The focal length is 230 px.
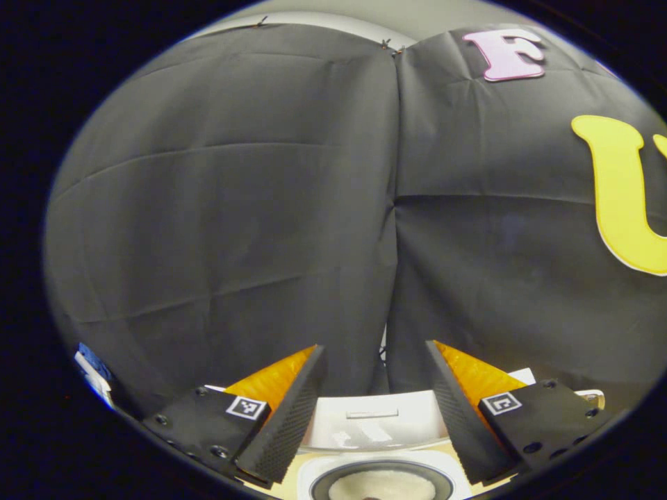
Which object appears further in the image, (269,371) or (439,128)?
(439,128)

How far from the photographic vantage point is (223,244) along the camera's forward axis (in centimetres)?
52.1

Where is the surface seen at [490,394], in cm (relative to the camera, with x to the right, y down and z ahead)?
(6.6, 7.5, 6.0)

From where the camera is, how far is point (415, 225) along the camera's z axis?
60.7 cm

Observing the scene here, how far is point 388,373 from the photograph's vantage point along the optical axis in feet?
2.636

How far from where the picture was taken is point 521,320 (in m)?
0.347

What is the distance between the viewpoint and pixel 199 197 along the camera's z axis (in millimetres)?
475

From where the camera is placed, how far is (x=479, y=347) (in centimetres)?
45.5

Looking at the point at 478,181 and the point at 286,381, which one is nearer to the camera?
the point at 286,381

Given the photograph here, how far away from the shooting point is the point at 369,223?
62.0cm

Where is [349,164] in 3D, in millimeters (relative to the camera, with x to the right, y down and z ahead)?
(36, -271, 581)

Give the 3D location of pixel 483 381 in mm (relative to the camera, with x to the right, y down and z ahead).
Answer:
(71, 76, 72)

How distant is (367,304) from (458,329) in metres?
0.291

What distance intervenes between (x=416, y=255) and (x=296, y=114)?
0.587 m

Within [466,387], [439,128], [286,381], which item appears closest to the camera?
[466,387]

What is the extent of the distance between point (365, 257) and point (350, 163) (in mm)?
311

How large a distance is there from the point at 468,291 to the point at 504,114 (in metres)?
0.522

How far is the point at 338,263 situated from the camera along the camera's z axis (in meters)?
0.616

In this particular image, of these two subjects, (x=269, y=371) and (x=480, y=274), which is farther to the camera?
(x=480, y=274)

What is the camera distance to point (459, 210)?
47.8 centimetres

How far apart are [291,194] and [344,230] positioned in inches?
7.21

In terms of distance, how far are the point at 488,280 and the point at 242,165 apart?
0.692m

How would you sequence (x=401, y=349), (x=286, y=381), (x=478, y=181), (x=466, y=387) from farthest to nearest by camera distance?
(x=401, y=349) > (x=478, y=181) > (x=286, y=381) > (x=466, y=387)
